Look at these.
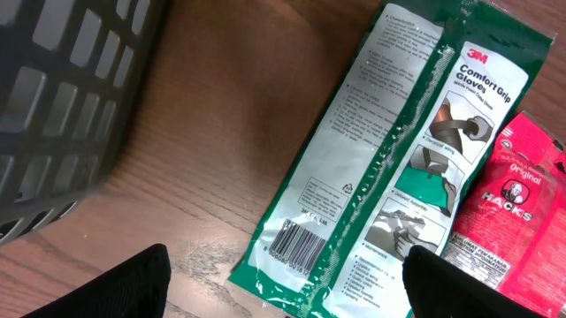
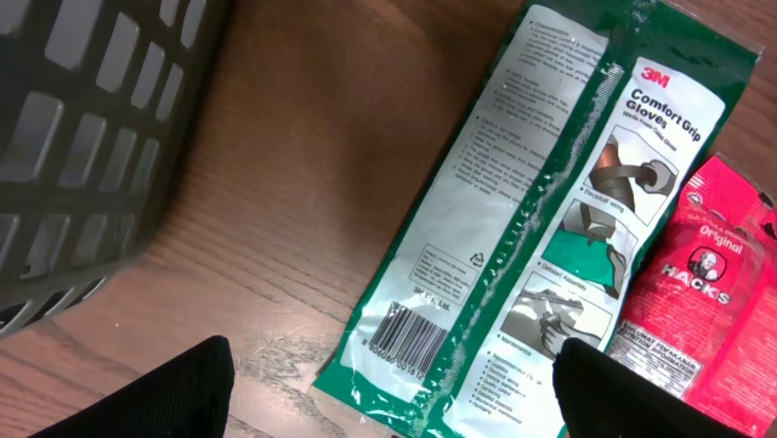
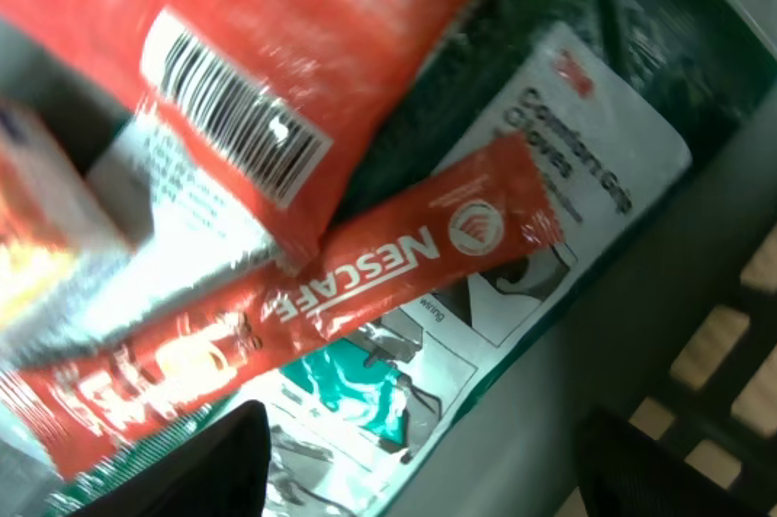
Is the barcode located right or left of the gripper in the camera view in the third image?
left

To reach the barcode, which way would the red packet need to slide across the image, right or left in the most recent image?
left

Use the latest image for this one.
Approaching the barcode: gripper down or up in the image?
up

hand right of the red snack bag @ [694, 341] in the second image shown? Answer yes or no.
no

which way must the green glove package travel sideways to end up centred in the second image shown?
left

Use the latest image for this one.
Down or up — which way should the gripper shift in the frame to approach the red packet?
up

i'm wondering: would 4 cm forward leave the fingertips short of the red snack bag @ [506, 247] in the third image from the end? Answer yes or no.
yes

